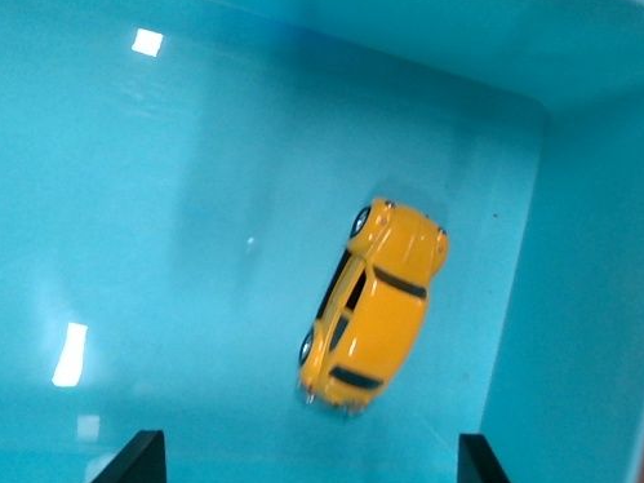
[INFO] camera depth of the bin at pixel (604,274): 0.227 metres
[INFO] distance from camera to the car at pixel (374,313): 0.239 metres
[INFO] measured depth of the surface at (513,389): 0.271 metres
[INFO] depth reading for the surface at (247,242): 0.257 metres
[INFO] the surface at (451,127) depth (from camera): 0.276 metres
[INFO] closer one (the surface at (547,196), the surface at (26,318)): the surface at (26,318)
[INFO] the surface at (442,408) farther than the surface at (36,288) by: 0.050 metres
